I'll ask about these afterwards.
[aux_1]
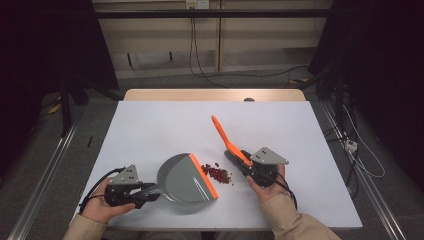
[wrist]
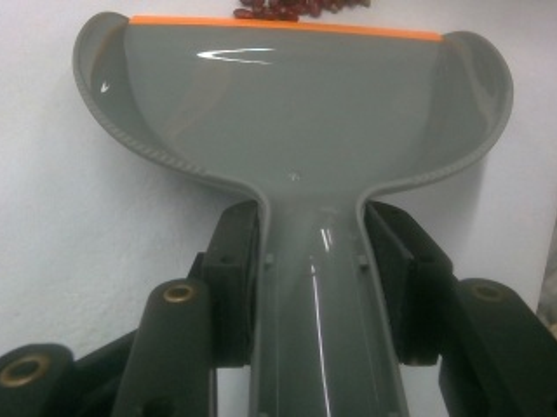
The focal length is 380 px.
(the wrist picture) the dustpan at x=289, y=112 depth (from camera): 7.1 inches
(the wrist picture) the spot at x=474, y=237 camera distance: 6.5 inches
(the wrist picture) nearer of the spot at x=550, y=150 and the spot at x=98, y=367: the spot at x=98, y=367
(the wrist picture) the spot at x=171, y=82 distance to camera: 7.2 inches
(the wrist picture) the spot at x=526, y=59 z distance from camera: 9.0 inches
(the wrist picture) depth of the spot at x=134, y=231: 5.9 inches
